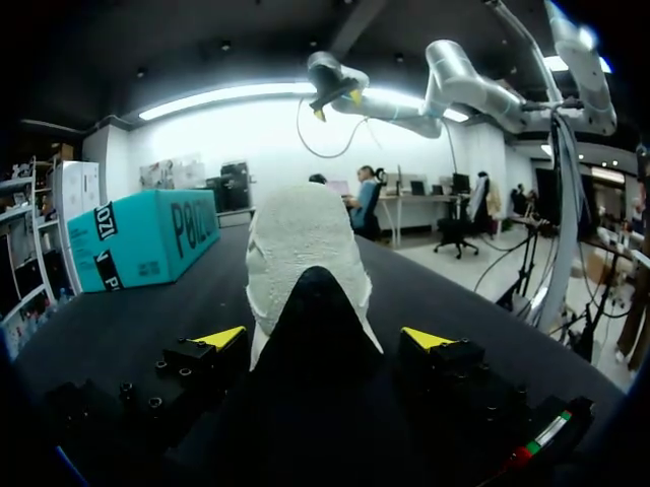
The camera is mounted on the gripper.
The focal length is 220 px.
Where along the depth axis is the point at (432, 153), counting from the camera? 3.54 m
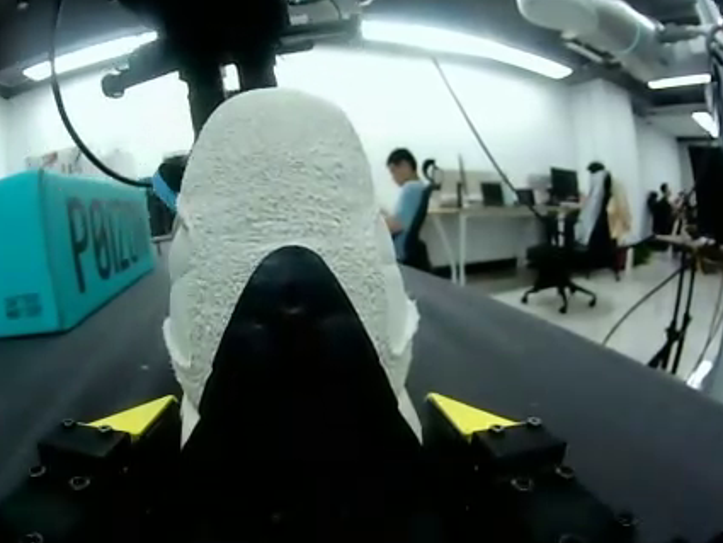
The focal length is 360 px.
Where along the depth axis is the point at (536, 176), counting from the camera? 3.94 m
